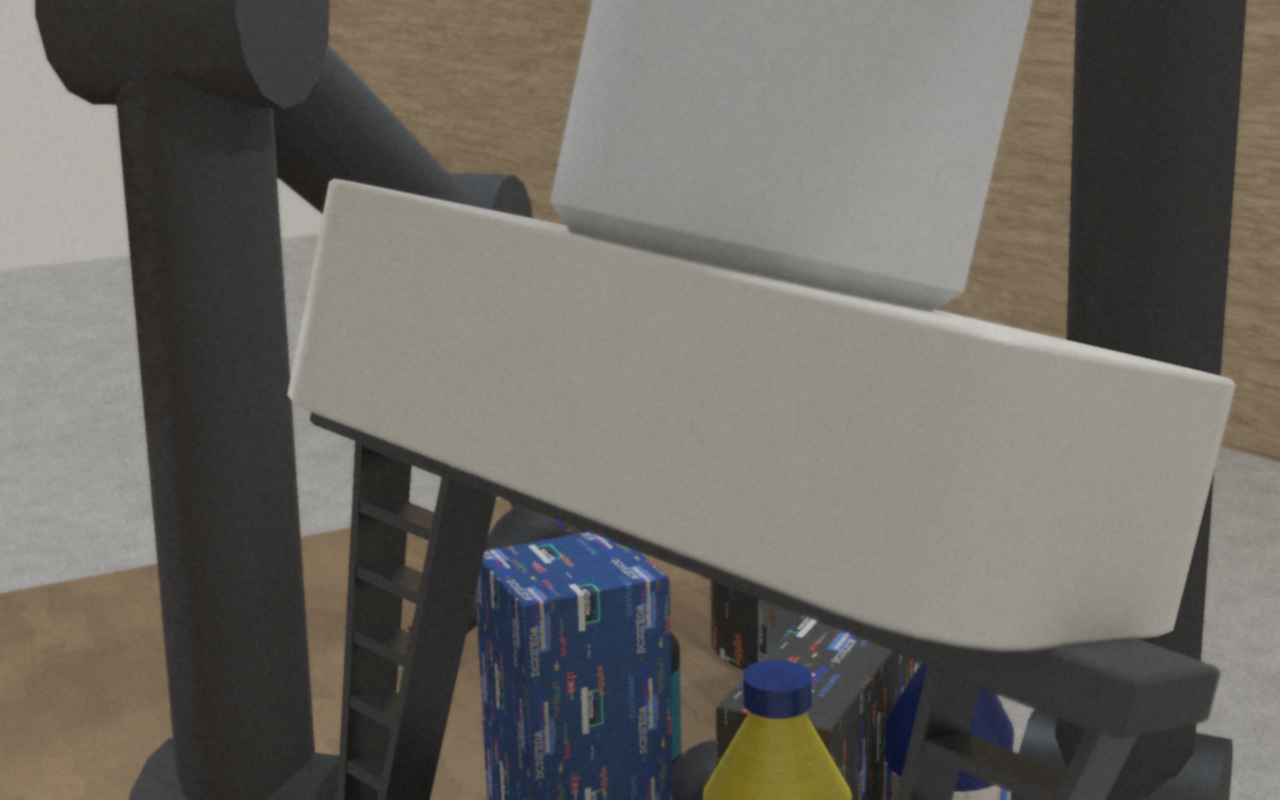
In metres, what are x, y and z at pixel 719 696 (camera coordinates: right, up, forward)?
(0.053, -0.197, 1.137)

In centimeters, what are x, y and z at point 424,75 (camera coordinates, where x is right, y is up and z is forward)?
(-66.4, 100.0, 528.1)

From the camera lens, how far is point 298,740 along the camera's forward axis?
0.760 meters

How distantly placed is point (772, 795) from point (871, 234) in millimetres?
584

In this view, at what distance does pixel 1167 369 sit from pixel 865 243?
0.033 meters

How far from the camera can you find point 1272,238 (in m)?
3.185

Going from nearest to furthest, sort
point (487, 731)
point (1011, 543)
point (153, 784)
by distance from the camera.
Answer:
point (1011, 543), point (153, 784), point (487, 731)

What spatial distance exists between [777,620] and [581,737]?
21.8 cm

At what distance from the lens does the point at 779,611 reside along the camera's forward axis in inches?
39.54

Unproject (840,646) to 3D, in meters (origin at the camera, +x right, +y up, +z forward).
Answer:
(0.102, -0.125, 0.870)

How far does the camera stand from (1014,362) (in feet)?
0.499

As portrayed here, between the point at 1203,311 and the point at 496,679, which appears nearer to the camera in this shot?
the point at 1203,311

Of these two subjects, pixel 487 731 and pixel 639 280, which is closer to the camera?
pixel 639 280

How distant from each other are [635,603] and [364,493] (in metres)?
0.583

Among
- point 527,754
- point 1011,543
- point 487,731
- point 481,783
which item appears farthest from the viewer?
point 481,783

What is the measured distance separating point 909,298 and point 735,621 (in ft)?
3.233

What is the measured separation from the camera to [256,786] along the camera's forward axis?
0.749 m

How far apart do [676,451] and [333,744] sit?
0.961m

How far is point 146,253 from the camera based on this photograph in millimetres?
691

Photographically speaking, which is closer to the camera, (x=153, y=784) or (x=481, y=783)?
(x=153, y=784)

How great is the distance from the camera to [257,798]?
2.462 ft

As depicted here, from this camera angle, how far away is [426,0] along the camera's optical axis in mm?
5185

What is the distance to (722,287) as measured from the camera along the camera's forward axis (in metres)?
0.168
